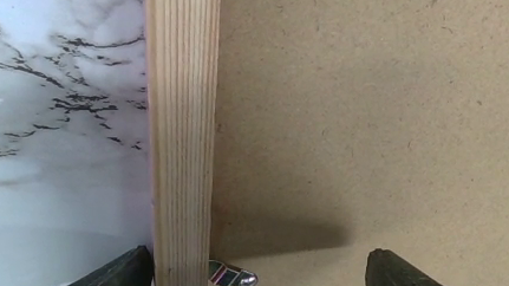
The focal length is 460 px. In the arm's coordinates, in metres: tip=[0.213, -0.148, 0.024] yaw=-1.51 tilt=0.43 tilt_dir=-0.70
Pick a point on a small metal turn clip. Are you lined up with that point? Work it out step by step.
Small metal turn clip: pixel (223, 274)
Where the gripper would land: (254, 245)
Offset right in the image ≈ -0.011 m
Offset up in the image ≈ -0.008 m
Image right, in the arm's axes = (cos(yaw), sin(yaw)) = (cos(-1.51), sin(-1.51)) = (0.061, -0.998)
Image up, in the arm's axes = (-sin(yaw), cos(yaw)) = (0.998, 0.061)
Move = offset right × image right + offset up × image up = -0.011 × (0.061, -0.998) + (-0.008) × (0.998, 0.061) = (-0.009, 0.010) m
New position = tip + move = (0.213, -0.148) + (-0.009, 0.010) = (0.204, -0.138) m
Distance to move = √((-0.009)² + 0.010²) = 0.013 m
Lined up (within 0.02 m)? 0.013 < 0.02, so yes
